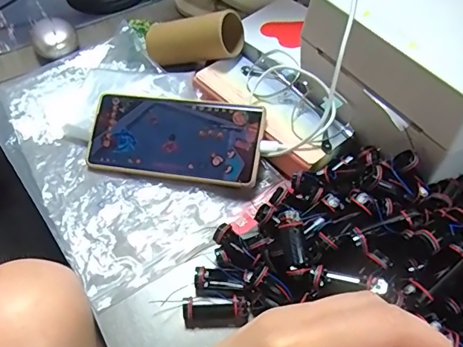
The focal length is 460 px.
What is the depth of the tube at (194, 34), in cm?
47.1
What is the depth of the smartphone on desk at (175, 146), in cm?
42.1
